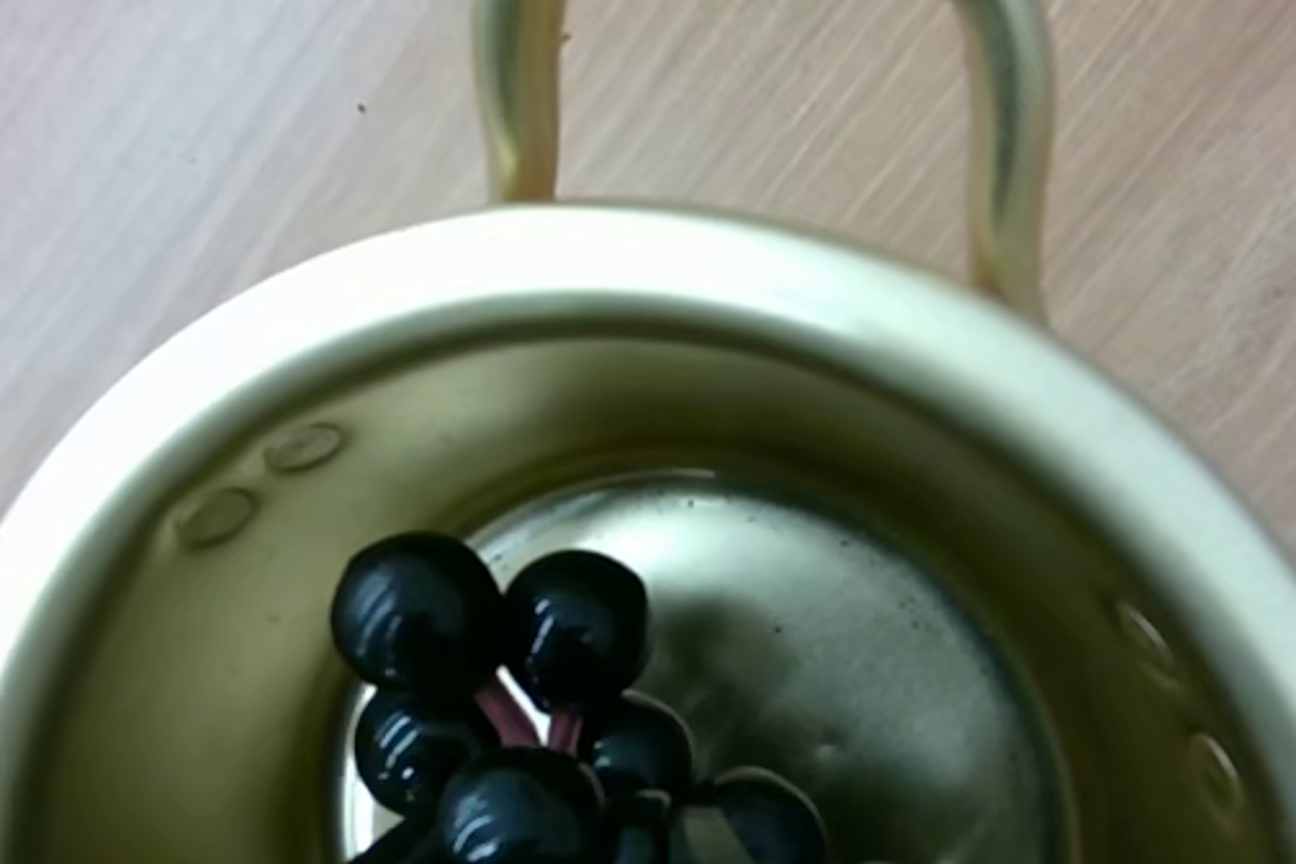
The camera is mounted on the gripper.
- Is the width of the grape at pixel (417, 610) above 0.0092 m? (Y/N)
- Y
